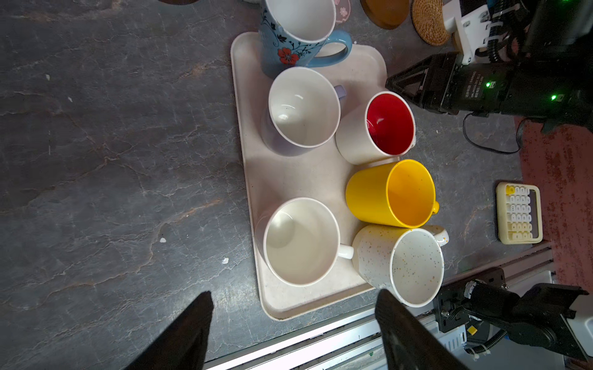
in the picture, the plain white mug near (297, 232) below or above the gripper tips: Above
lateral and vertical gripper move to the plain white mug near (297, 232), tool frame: Right 0.5 centimeters / down 10.3 centimeters
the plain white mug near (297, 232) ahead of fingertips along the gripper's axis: 17.2 centimeters
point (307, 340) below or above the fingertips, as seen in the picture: Below
